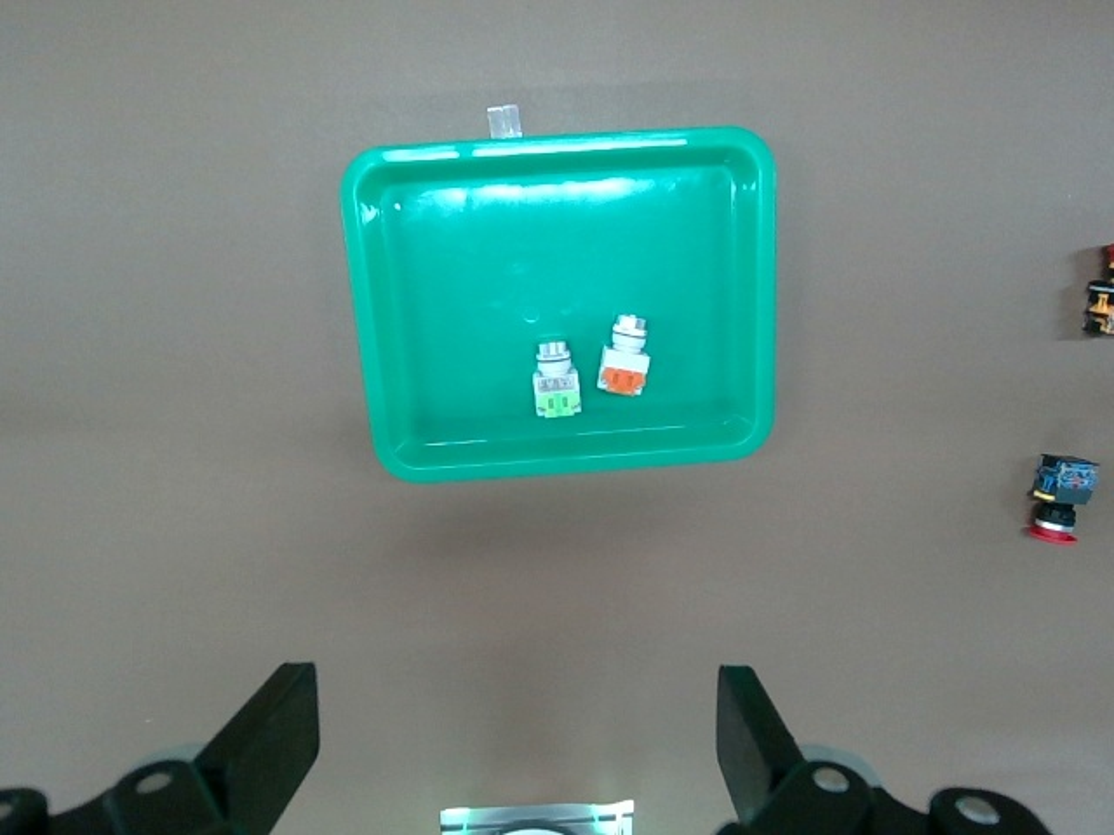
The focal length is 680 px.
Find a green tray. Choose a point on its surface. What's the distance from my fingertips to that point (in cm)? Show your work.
Where the fingertips would meet: at (520, 679), depth ≈ 16.4 cm
Green tray: at (493, 247), depth ≈ 54.6 cm
Forward = object depth − fingertip depth = 54.6 − 16.4 = 38.2 cm
Right of the fingertips ≈ -4.5 cm
Down from the fingertips ≈ -20.6 cm
Total distance = √(forward² + right² + down²) = √(38.2² + (-4.5)² + (-20.6)²) = 43.6 cm
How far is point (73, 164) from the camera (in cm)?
51.6
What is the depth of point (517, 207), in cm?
54.0
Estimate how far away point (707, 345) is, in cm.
57.6
